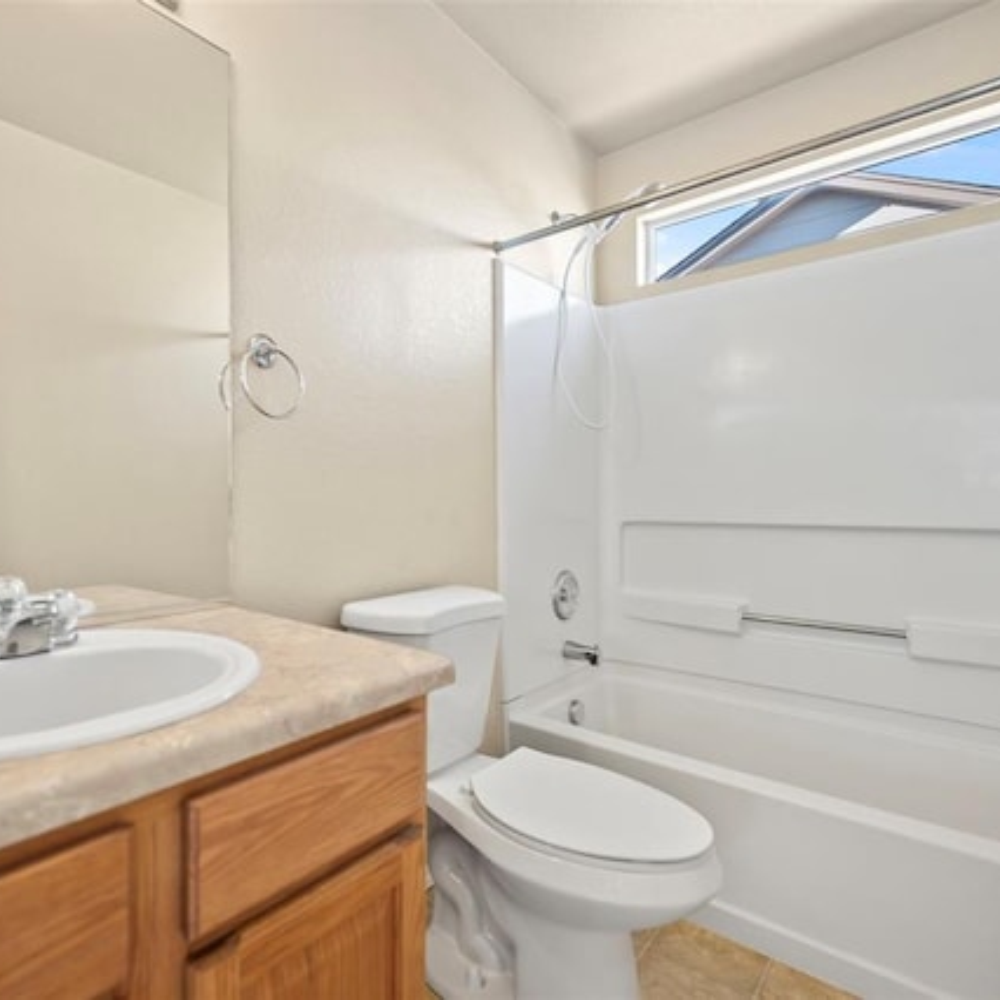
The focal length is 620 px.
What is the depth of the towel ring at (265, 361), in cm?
133.4
